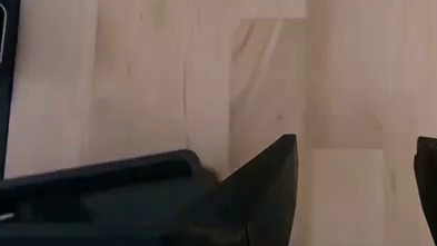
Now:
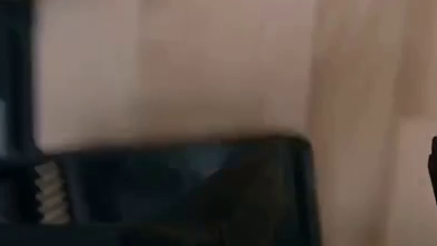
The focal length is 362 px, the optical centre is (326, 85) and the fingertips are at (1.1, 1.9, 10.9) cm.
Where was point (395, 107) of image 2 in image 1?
[306, 138]
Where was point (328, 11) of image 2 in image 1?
[240, 62]
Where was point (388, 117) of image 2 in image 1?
[300, 148]
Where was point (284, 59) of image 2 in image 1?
[205, 106]
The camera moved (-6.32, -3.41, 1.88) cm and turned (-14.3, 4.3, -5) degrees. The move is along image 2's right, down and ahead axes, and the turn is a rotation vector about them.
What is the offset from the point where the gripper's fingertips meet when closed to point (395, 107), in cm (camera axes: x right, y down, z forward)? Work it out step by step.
In image 1: (306, 138)
Lens distortion: small
With the camera's turn undone = (306, 138) rotated by (14.3, -4.3, 5) degrees = (278, 44)
Parallax in x = 278 − 395 = -117 px
Pixels from centre = 278 − 326 = -48 px
Depth = (focal length × move right − pixels from centre × move ahead) / parallax = (362 × (-6.32) − (-48) × 1.88) / (-117) = (-2287.84 − (-90.24)) / (-117) = -2197.6 / (-117) = 18.8 cm
Right of the camera = (x − centre x) × depth / focal length = (395 − 326) × 18.8 / 362 = 3.6 cm
Down from the camera = (y − centre y) × depth / focal length = (107 − 85) × 18.8 / 362 = 1.1 cm
Offset = (right, down, depth) − fingertips = (3.6, 1.1, 18.8) − (1.1, 1.9, 10.9) = (2.5, -0.8, 7.9) cm
Between the fingers? no
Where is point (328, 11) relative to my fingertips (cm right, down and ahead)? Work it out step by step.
In image 1: (240, 62)
Lens distortion: small
With the camera's turn undone = (240, 62) rotated by (14.3, -4.3, 5) degrees = (212, -43)
Parallax in x = 212 − 328 = -116 px
Pixels from centre = 212 − 326 = -114 px
Depth = (focal length × move right − pixels from centre × move ahead) / parallax = (362 × (-6.32) − (-114) × 1.88) / (-116) = (-2287.84 − (-214.32)) / (-116) = -2073.52 / (-116) = 17.9 cm
Right of the camera = (x − centre x) × depth / focal length = (328 − 326) × 17.9 / 362 = 0.1 cm
Down from the camera = (y − centre y) × depth / focal length = (11 − 85) × 17.9 / 362 = -3.7 cm
Offset = (right, down, depth) − fingertips = (0.1, -3.7, 17.9) − (1.1, 1.9, 10.9) = (-1.0, -5.6, 7.0) cm
Between the fingers? no
